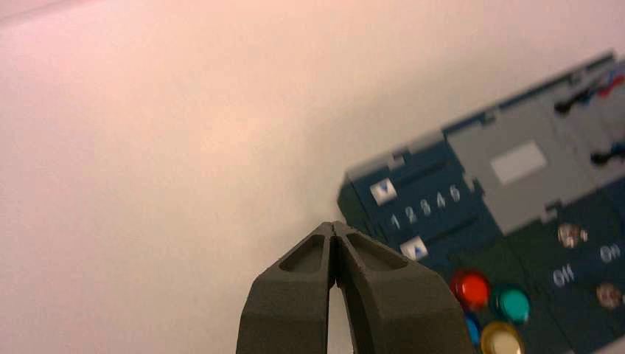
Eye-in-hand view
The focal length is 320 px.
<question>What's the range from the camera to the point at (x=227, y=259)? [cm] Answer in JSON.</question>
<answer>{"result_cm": 36.1}</answer>
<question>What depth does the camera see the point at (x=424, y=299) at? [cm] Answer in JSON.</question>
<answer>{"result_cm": 7.4}</answer>
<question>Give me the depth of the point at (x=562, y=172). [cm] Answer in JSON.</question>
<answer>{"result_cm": 28.6}</answer>
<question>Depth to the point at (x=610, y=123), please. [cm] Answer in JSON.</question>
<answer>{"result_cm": 29.3}</answer>
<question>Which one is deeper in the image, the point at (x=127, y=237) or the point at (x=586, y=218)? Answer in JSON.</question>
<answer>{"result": "point at (x=127, y=237)"}</answer>
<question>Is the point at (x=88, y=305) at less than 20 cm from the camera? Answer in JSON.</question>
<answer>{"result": false}</answer>
